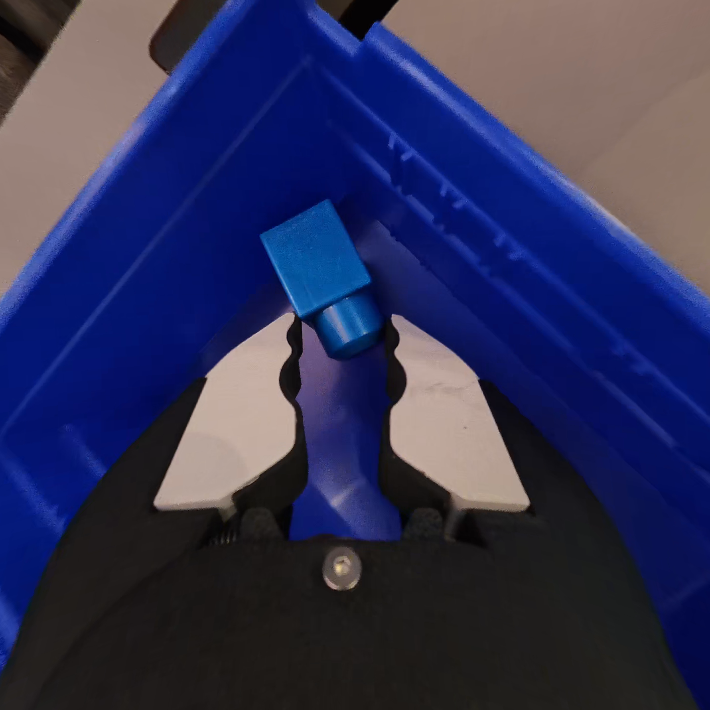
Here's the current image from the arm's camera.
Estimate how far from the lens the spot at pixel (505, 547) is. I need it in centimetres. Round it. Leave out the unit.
6

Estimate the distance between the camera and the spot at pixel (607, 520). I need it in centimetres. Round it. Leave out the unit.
6

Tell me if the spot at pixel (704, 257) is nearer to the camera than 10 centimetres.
No.

